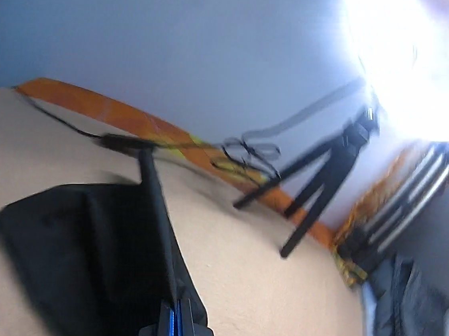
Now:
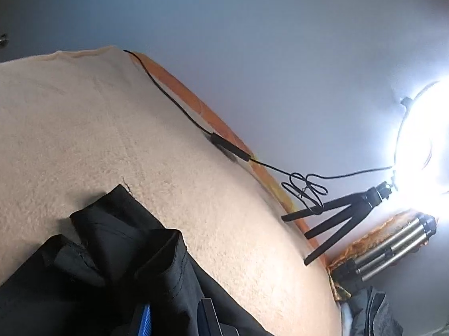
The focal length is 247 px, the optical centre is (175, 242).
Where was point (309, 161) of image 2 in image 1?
[260, 117]
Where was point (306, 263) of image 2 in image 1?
[285, 255]
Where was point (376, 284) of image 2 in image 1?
[400, 249]
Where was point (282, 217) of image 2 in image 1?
[234, 204]
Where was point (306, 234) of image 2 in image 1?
[287, 209]
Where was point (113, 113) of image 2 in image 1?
out of view
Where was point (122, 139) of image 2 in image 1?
out of view
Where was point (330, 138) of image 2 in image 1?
[274, 78]
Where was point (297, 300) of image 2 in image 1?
[261, 320]
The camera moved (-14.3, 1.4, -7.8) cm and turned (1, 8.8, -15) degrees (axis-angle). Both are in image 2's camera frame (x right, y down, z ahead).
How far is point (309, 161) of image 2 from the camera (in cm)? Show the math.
Match in image 1: (260, 117)
Lens distortion: too large to triangulate
Estimated depth ~ 40.5 cm
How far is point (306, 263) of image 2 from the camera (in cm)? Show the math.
Match in image 1: (285, 255)
Lens distortion: too large to triangulate
Estimated depth ~ 37.7 cm
